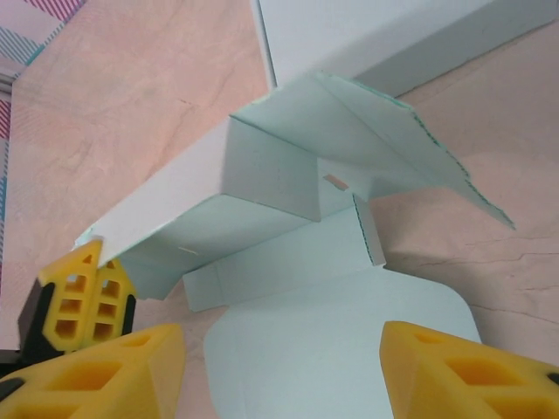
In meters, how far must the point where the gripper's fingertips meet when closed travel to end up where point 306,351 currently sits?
0.15

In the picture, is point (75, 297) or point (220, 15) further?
point (220, 15)

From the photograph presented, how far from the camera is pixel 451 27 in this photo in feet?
0.55

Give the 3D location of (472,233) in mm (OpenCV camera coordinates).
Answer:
(107, 12, 186)

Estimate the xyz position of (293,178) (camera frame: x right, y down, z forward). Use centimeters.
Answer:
(0.8, -1.3, 14.2)

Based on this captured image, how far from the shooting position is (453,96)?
0.20 meters

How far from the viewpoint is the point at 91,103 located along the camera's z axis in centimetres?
47.1

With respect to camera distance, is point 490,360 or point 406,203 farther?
point 406,203

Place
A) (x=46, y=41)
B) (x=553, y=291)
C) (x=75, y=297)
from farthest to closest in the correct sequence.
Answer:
(x=46, y=41) → (x=75, y=297) → (x=553, y=291)

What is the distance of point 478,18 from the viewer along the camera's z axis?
6.47 inches

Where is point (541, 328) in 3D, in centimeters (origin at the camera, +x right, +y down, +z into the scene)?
(12.8, 5.7, 16.4)

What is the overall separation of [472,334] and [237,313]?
6.58 inches

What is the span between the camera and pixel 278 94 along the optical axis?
0.386 feet

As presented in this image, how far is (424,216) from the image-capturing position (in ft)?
0.66

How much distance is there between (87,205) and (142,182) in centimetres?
12.3

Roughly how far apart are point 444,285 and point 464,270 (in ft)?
0.04

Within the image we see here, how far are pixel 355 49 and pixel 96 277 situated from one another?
0.644ft

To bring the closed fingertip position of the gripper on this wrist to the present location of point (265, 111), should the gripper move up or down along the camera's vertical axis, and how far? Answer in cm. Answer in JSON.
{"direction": "up", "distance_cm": 7.2}

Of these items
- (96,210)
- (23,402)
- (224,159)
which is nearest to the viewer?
(23,402)

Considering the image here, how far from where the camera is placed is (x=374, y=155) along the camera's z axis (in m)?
0.15

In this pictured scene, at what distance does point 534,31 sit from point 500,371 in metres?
0.19

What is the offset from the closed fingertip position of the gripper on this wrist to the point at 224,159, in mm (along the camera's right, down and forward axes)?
(-20, -54, 31)

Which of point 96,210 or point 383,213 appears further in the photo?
point 96,210

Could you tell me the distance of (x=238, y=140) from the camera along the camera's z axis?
0.13 meters

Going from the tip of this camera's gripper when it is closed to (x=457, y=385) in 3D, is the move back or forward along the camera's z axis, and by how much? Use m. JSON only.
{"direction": "back", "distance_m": 0.033}

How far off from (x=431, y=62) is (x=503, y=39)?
0.04 m

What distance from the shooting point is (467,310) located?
0.18 meters
